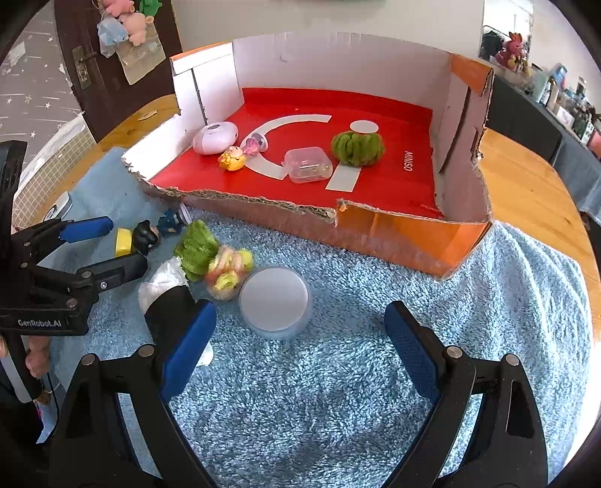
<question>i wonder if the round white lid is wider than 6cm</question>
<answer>no</answer>
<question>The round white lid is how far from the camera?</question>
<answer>The depth is 11.6cm.</answer>
